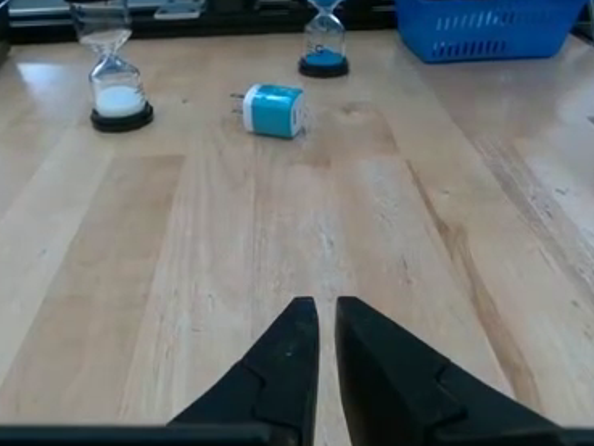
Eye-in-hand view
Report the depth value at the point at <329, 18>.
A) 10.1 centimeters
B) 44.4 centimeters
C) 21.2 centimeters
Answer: B
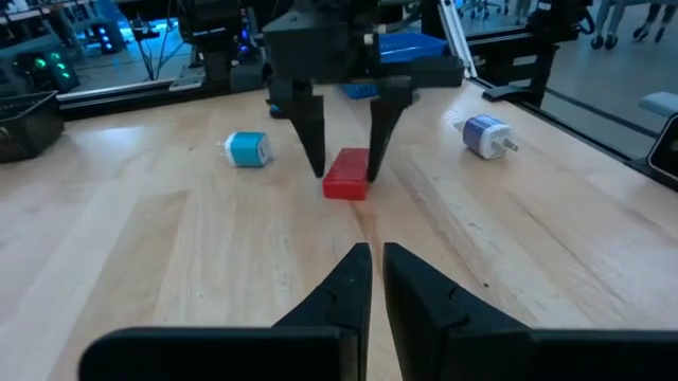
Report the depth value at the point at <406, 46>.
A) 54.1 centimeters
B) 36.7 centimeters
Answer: A
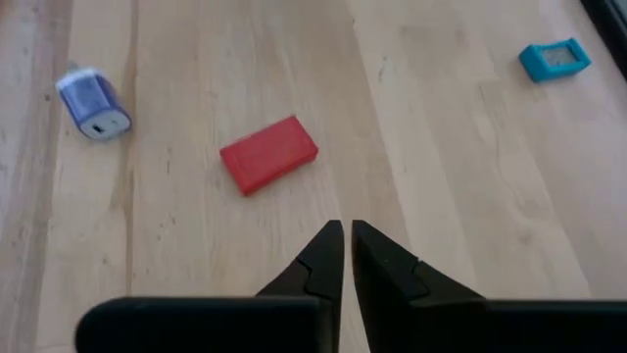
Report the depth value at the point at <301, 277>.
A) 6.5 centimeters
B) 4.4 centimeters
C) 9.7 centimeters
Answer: A
